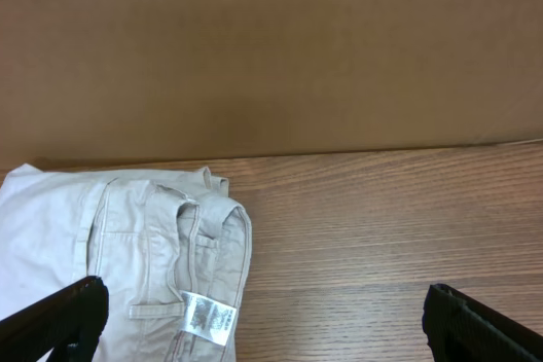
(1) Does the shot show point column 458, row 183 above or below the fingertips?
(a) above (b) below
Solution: a
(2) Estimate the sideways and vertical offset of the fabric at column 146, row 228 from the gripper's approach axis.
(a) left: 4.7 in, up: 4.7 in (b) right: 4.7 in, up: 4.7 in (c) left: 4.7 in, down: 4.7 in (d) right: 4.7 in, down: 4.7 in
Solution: c
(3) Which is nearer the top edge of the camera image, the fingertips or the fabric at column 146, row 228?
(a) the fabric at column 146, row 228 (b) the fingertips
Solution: a
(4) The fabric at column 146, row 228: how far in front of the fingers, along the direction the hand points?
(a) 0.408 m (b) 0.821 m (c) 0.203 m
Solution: c
